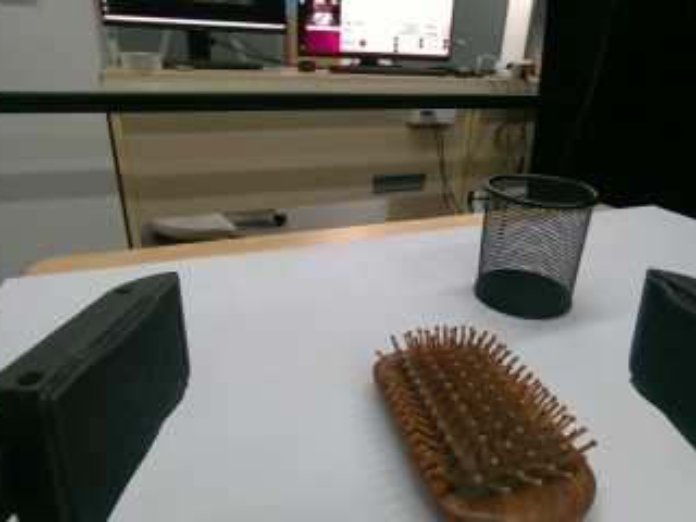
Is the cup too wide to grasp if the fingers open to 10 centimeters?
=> No
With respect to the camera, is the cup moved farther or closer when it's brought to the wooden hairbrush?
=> Closer
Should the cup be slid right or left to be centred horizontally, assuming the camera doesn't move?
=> Left
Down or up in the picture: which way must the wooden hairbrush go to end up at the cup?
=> Up
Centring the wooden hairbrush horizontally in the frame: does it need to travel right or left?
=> Left
